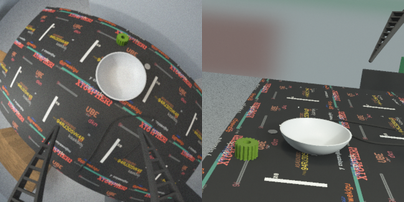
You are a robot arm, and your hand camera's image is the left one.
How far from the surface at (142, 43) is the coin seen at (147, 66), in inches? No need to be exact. 3in
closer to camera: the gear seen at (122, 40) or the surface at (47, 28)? the gear seen at (122, 40)
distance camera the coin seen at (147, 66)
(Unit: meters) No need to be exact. 0.27m
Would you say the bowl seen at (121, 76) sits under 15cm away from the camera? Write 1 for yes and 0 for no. 0
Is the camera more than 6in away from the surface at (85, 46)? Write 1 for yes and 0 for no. 1
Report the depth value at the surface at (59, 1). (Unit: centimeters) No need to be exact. 134cm
